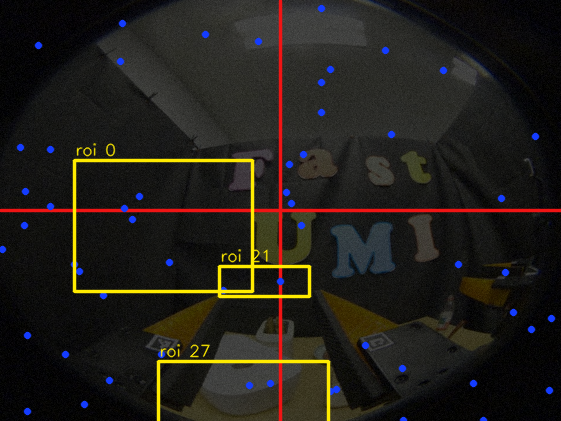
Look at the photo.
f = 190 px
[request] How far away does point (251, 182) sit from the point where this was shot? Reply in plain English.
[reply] Seen from the camera, point (251, 182) lies at a depth of 1214 mm.
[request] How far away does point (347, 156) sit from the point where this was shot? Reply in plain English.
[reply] Point (347, 156) has a depth from the camera of 1153 mm.
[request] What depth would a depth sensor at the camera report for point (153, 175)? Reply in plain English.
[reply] The camera is separated from point (153, 175) by 960 mm.
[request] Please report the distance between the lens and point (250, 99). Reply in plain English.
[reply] The distance from the camera to point (250, 99) comes out to 2291 mm.
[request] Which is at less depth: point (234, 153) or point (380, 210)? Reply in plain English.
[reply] Between point (234, 153) and point (380, 210), the one that comes first in depth is point (380, 210).
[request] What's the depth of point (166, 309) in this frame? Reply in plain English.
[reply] The depth of point (166, 309) is 844 mm.
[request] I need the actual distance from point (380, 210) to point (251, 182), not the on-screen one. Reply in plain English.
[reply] The vector from point (380, 210) to point (251, 182) has a length of 834 mm.
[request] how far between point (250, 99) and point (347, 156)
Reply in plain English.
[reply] From point (250, 99) to point (347, 156) it is 2057 mm.
